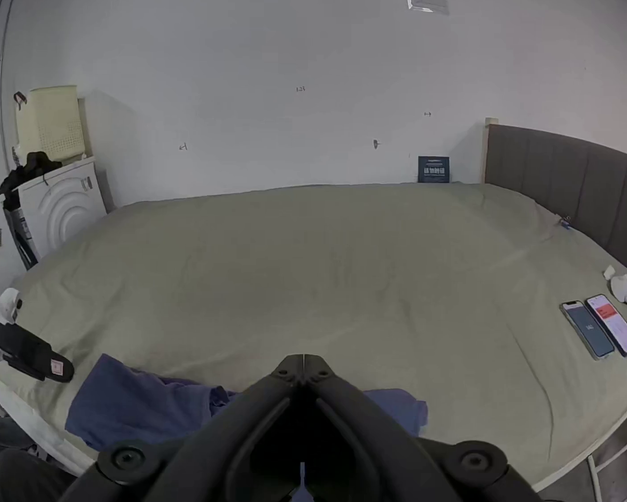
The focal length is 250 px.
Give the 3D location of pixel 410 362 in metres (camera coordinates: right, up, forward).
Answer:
(0.131, -0.149, 0.304)

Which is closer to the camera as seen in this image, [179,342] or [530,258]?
[179,342]

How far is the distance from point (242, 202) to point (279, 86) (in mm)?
577

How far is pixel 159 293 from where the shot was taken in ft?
1.502

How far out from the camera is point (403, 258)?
0.524 metres

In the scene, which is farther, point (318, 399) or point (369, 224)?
point (369, 224)

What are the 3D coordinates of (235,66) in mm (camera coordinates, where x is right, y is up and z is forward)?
(-365, 872, 954)

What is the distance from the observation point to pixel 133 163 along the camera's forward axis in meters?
1.171

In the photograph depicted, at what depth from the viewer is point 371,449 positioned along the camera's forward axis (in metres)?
0.051

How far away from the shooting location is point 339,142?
1.130m

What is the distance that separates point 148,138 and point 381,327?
4.759 feet

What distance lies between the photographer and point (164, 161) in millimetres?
1174

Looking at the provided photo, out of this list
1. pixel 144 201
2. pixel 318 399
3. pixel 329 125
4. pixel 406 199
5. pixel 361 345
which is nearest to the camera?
pixel 318 399

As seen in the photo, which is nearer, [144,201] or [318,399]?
[318,399]

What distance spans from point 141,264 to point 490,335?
0.771 m

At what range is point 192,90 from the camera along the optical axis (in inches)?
39.41

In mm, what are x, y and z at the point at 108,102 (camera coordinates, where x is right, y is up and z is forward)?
(-1203, 871, 984)

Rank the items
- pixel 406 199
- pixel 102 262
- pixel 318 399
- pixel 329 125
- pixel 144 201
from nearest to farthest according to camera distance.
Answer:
pixel 318 399
pixel 102 262
pixel 406 199
pixel 329 125
pixel 144 201

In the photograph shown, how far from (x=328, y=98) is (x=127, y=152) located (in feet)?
3.821

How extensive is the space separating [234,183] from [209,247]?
27.83 inches

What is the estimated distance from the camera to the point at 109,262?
58.7 cm

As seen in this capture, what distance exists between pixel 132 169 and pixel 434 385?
165.4 centimetres

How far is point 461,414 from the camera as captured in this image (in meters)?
0.227
